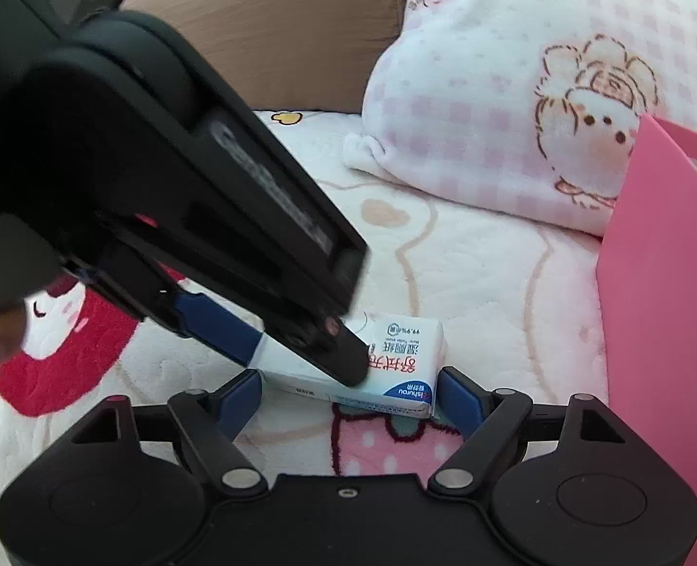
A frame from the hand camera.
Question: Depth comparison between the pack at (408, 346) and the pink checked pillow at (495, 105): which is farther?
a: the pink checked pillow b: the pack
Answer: a: the pink checked pillow

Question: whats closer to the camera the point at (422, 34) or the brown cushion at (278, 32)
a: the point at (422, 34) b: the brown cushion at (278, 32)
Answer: a: the point at (422, 34)

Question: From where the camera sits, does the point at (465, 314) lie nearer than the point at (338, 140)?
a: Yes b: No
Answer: a: Yes

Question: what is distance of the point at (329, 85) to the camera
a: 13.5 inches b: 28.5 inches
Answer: a: 13.5 inches

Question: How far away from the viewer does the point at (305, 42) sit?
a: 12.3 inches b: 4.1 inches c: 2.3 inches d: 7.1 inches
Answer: a: 12.3 inches

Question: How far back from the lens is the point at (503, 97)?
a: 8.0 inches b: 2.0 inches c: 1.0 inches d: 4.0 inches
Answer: a: 8.0 inches

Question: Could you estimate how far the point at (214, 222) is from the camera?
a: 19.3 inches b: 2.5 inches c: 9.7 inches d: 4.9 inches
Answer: b: 2.5 inches

